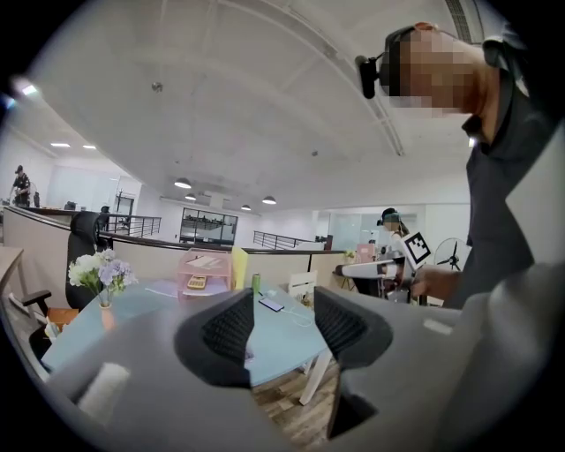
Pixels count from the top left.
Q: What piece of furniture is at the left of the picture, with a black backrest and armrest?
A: An office chair
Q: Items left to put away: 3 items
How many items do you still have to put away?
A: I still have 3 items to put away.
Q: Estimate the distance between the camera and the spot at (243, 109). Use m. Answer in a sentence.
A: The camera is 2.21 metres from the spot at (243, 109).
Q: Who is nearer to the camera, the spot at (270, 181) or the spot at (274, 124)? Tell me briefly.
A: Closer: the spot at (274, 124)
Q: Between the spot at pixel (199, 283) and the spot at (281, 146), which is at greater depth? Answer in a sentence.
A: The spot at (281, 146) sits farther back.
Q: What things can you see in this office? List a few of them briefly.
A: Table, office chair, flowers, desk organizer, fan, people, ceiling lights
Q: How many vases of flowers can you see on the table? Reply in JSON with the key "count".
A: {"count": 1}
